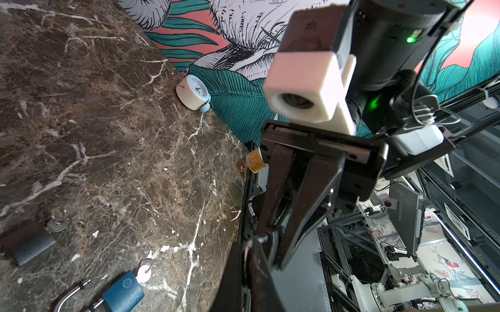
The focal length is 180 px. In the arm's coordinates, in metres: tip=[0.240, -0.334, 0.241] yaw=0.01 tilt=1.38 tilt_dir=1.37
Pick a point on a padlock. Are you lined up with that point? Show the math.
Padlock: at (124, 295)
Going straight down, the gripper lands at: (95, 307)
Gap right in the picture ~ 0.024 m
Gap up in the picture ~ 0.012 m
Picture right, in the arm's axes = (cos(yaw), sin(yaw)) = (cos(0.01), sin(0.01)) = (1.000, 0.010)
Picture up, in the arm's axes = (-sin(yaw), cos(yaw)) = (-0.010, 1.000)
Move = gap right * picture right + gap up * picture up = 0.024 * (1.000, 0.010) + 0.012 * (-0.010, 1.000) = (0.024, 0.012) m
New position = tip + move = (0.240, -0.334) + (0.024, 0.012) = (0.264, -0.322) m
Length of the move = sqrt(0.024**2 + 0.012**2) = 0.027 m
Lined up (within 0.02 m)? 0.027 >= 0.02, so no
